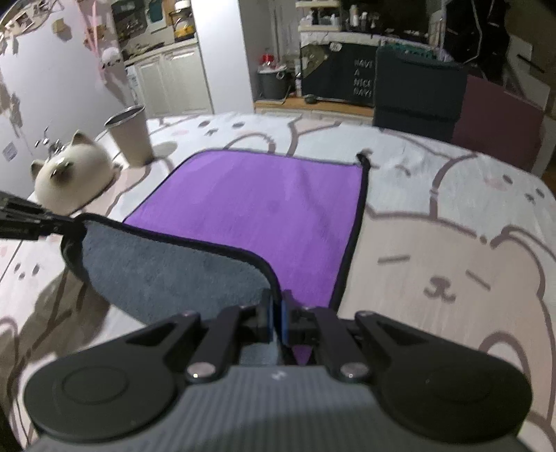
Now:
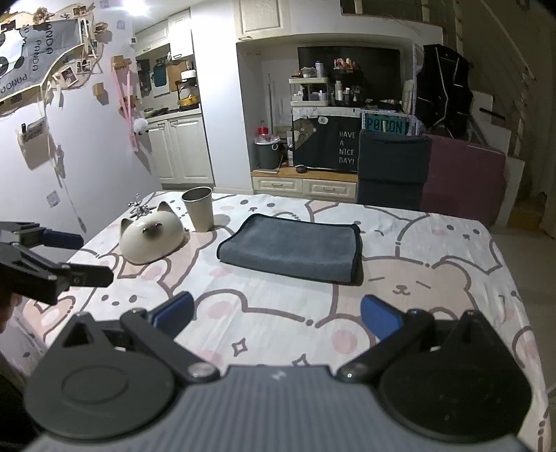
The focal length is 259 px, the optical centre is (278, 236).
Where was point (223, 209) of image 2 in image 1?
[175, 134]
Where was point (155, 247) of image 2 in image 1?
[70, 195]
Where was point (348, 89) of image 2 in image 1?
[364, 13]
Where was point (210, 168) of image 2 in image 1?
[209, 100]
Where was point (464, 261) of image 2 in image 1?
[533, 240]
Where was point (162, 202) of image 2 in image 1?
[78, 133]
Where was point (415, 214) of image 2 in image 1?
[457, 150]
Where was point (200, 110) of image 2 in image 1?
[196, 40]
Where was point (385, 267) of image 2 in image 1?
[412, 235]
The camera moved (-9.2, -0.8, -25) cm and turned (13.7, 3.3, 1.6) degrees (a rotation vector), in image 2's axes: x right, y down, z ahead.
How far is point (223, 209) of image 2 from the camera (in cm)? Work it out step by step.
Match in image 1: (175, 134)
Lens distortion: too large to triangulate
Depth ≈ 77.7 cm
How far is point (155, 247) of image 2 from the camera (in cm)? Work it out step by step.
Match in image 1: (70, 195)
Lens distortion: too large to triangulate
Depth ≈ 57.5 cm
